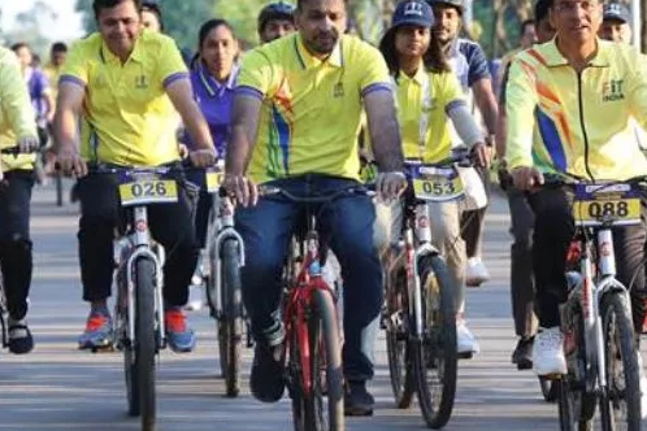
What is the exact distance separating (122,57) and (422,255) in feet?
6.11

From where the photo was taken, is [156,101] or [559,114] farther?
[156,101]

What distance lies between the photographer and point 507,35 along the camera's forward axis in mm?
67418

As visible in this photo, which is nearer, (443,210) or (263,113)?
(263,113)

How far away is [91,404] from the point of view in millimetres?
12493

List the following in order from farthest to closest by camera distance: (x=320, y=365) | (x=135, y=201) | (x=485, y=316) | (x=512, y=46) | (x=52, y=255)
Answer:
1. (x=512, y=46)
2. (x=52, y=255)
3. (x=485, y=316)
4. (x=135, y=201)
5. (x=320, y=365)

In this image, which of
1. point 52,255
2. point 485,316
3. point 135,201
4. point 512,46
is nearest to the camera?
point 135,201

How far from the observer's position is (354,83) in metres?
10.4

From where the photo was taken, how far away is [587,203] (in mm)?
9673

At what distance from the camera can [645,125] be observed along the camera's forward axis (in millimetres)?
10249

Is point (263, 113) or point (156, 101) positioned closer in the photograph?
point (263, 113)

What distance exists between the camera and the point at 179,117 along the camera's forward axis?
495 inches

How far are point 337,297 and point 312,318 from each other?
119 cm

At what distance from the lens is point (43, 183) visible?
40380mm

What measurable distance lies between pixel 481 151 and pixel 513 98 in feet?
3.45

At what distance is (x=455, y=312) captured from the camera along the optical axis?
36.0 feet

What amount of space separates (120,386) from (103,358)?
1.25m

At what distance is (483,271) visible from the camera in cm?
1422

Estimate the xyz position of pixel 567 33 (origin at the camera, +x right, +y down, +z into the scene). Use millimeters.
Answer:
(944, -708, 10272)

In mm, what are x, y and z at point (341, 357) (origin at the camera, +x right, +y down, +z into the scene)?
(66, 527, 9888)

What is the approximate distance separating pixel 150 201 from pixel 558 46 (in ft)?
6.86

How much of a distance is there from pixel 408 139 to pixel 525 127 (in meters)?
2.92

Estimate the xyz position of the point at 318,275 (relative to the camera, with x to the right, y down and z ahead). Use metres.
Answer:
(-0.02, 0.22, 9.78)
